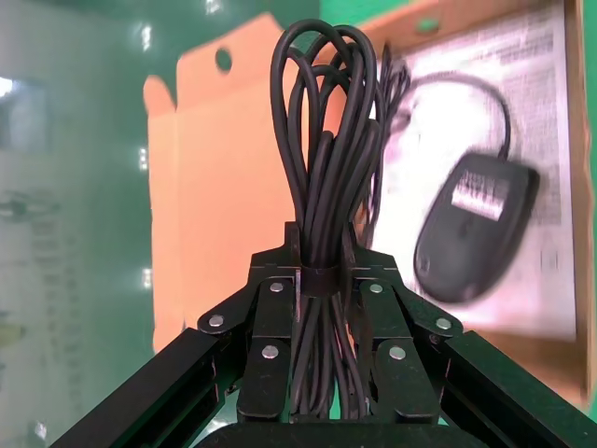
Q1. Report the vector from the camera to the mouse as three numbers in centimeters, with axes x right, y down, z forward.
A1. (11.3, 0.4, 26.5)

